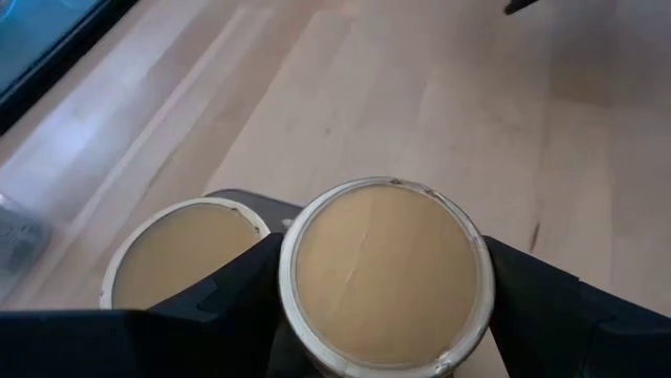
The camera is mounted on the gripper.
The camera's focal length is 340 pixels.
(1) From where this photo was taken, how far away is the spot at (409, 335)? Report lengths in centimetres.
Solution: 8.0cm
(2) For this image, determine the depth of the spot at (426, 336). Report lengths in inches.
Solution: 3.1in
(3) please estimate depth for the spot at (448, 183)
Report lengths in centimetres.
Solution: 24.3cm
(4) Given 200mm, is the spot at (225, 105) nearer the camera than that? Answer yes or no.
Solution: no
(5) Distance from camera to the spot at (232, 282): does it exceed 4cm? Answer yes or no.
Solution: yes
